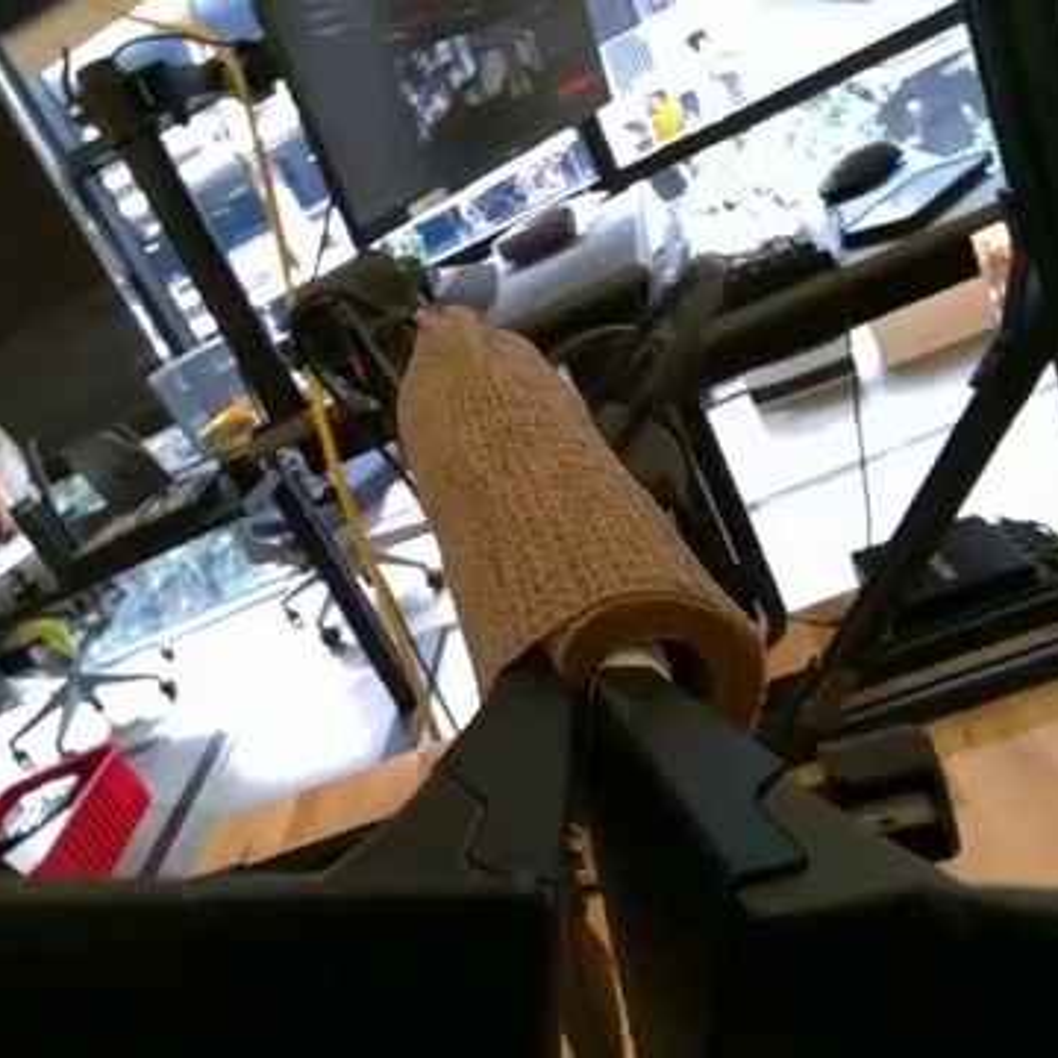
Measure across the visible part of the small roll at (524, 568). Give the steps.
Physical size ~ 3.0 cm
Opposite edges: (458, 619), (636, 483)
Apparent size = sqrt((636 - 458)**2 + (619 - 483)**2) = 224 px
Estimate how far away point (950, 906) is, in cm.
3.5
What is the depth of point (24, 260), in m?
3.254
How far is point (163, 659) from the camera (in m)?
3.499
